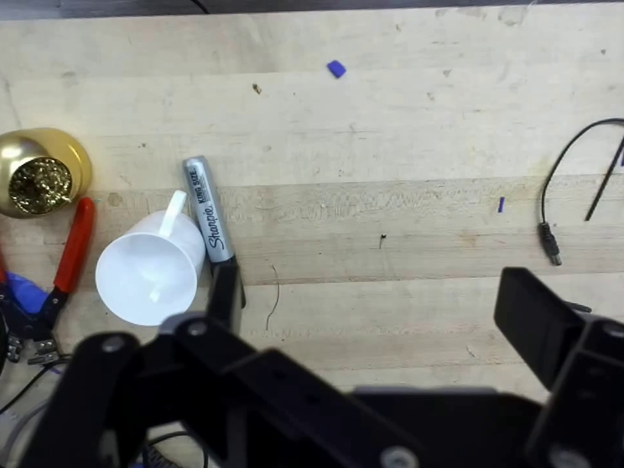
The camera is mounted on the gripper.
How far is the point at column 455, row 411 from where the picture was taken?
Approx. 9.3 centimeters
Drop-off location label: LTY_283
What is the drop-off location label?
The drop-off location label is LTY_283.
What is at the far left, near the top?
a gold soldering tip cleaner
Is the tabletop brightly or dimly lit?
brightly lit
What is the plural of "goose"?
geese
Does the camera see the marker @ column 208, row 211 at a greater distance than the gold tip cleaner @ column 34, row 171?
Yes
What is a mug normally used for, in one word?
drinking
